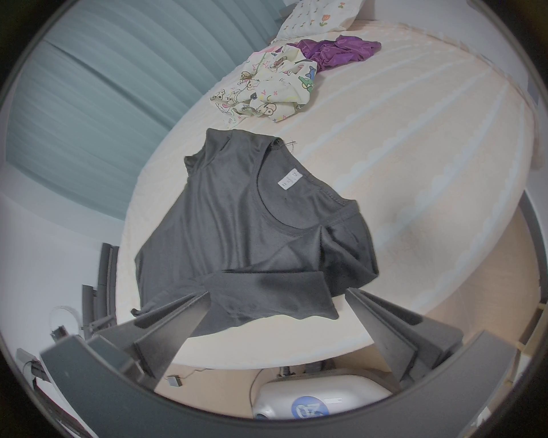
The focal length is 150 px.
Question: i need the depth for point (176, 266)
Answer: 270 mm

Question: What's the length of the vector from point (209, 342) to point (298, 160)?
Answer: 310 mm

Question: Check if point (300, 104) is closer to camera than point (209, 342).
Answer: No

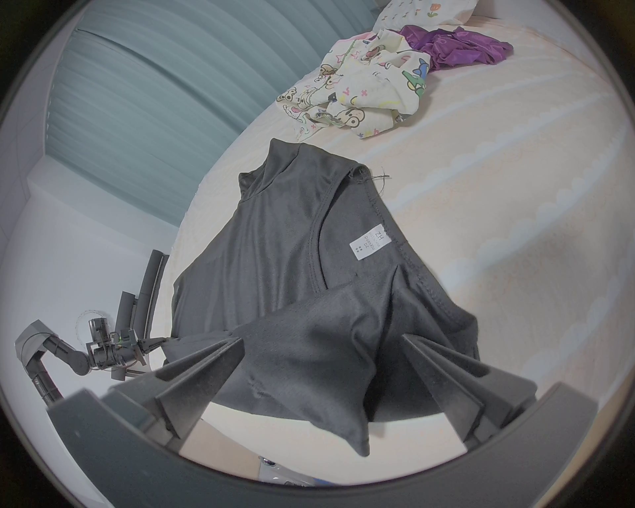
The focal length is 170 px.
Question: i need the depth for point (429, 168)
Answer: 127 mm

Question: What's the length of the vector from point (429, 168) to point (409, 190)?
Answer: 30 mm

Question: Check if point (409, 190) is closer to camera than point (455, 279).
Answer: No

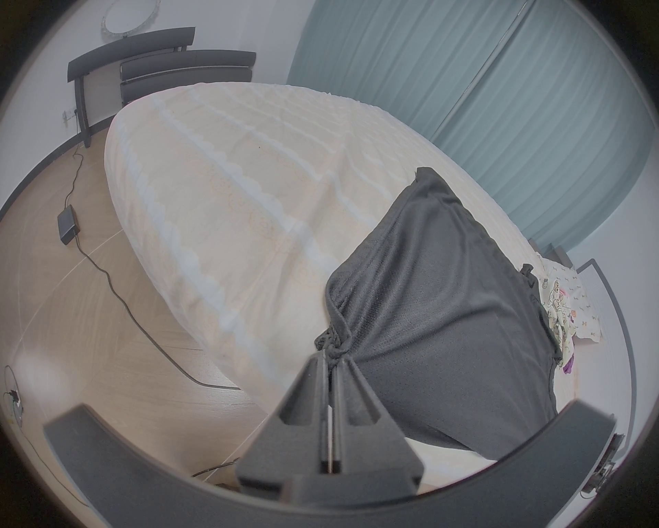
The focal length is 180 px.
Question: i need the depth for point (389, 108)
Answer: 1175 mm

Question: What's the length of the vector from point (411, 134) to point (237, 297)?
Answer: 1046 mm

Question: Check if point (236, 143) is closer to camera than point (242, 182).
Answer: No

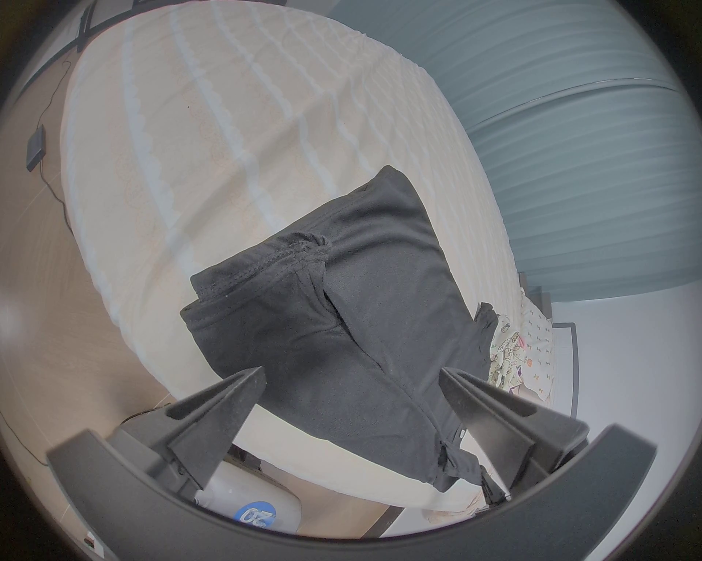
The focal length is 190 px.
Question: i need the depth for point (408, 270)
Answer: 250 mm

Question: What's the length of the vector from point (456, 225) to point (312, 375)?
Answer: 427 mm

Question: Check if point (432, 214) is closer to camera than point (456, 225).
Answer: Yes

